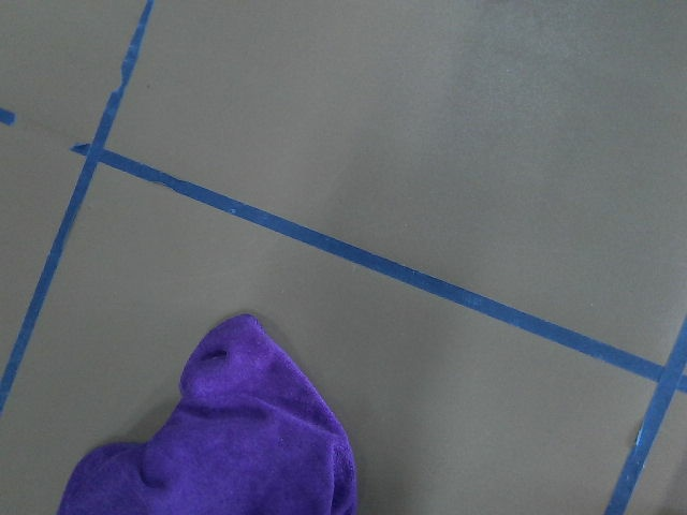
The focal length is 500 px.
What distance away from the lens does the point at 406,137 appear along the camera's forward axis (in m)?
0.321

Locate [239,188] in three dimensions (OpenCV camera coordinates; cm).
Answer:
(-7.1, -4.6, 33.8)

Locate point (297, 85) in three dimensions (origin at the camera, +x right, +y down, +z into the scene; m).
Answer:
(-0.032, -0.115, 0.334)

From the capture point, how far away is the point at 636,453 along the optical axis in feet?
0.963

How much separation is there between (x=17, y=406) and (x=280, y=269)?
8.64 inches

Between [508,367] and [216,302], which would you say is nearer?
[508,367]

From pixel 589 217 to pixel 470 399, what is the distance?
0.134 metres

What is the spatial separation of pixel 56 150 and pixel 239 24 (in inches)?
6.37

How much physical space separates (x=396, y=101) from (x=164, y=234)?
7.16 inches

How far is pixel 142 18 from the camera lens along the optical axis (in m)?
0.353

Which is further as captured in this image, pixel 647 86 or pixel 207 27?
pixel 207 27

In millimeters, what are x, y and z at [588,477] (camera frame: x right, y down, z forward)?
(146, 133, 297)

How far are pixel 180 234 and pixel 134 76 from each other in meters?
0.119

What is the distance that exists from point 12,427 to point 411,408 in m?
0.288

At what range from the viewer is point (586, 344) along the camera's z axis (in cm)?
30.0

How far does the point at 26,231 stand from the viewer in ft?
1.186

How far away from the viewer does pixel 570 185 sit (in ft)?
0.999

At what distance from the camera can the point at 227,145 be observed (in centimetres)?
34.0

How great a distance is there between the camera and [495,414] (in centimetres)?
30.7

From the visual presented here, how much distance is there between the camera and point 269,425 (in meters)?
0.304
